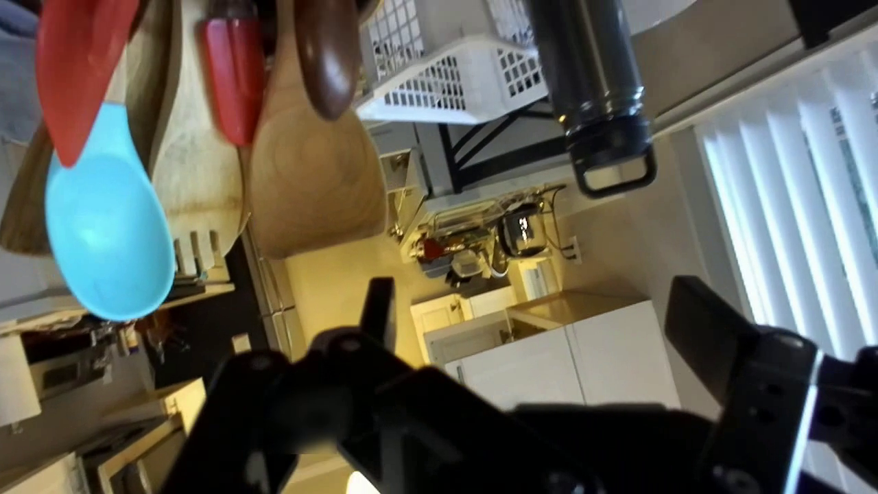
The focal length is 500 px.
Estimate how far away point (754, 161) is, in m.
1.123
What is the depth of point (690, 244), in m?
1.427
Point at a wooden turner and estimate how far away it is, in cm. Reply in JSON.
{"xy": [193, 162], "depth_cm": 28.2}
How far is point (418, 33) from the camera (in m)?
0.502
